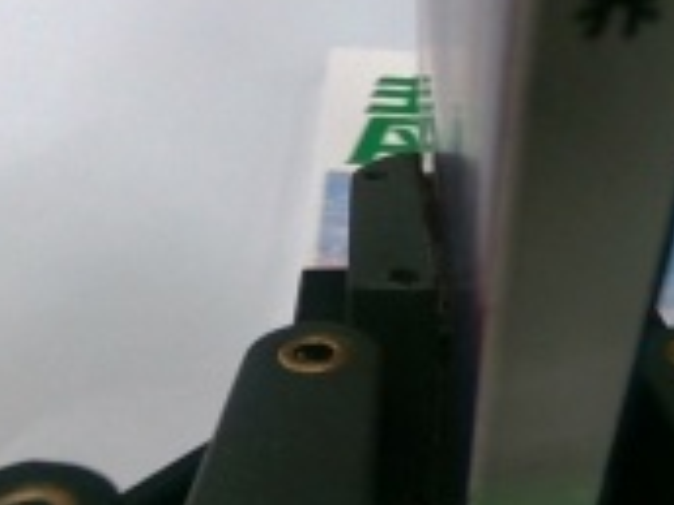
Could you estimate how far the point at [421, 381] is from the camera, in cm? About 8.7 centimeters from the camera.
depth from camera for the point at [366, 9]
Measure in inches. 15.8 inches, roughly.
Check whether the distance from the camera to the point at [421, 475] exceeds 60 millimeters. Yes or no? yes
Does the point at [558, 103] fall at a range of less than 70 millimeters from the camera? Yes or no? yes
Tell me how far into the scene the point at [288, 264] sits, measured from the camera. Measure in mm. The camera is 305 millimeters from the point at [288, 264].
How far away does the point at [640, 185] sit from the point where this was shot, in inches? 1.9 inches from the camera.
